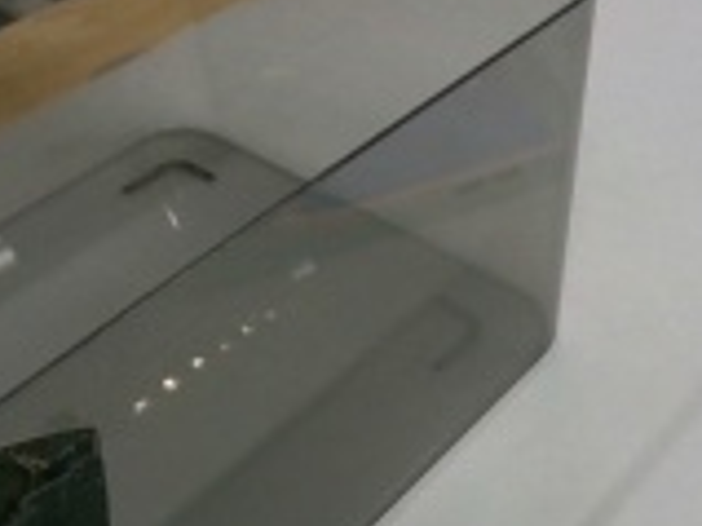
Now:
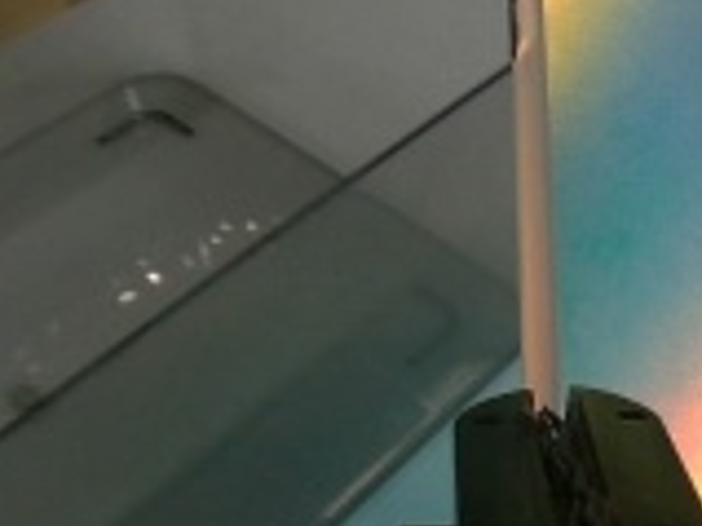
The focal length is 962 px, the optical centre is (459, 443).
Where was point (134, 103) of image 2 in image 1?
[157, 156]
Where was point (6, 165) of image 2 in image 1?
[37, 218]
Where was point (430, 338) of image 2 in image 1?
[453, 343]
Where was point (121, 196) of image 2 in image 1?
[147, 238]
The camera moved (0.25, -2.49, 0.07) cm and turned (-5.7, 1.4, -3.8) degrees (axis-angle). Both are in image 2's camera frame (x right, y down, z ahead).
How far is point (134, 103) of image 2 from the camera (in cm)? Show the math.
In image 1: (157, 156)
Lens distortion: small
With the camera's turn undone = (157, 156) rotated by (5.7, -1.4, 3.8) degrees = (143, 24)
Shift in y = 24 − 103 = -79 px
Pixels from centre = 24 − 443 = -419 px
Depth = (focal length × move down − pixels from centre × move ahead) / shift = (962 × (-2.49) − (-419) × 0.07) / (-79) = (-2395.38 − (-29.33)) / (-79) = -2366.05 / (-79) = 30.0 cm
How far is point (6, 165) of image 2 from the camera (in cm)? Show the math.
In image 1: (37, 218)
Lens distortion: small
With the camera's turn undone = (37, 218) rotated by (5.7, -1.4, 3.8) degrees = (15, 81)
Shift in y = 81 − 165 = -84 px
Pixels from centre = 81 − 443 = -362 px
Depth = (focal length × move down − pixels from centre × move ahead) / shift = (962 × (-2.49) − (-362) × 0.07) / (-84) = (-2395.38 − (-25.34)) / (-84) = -2370.04 / (-84) = 28.2 cm
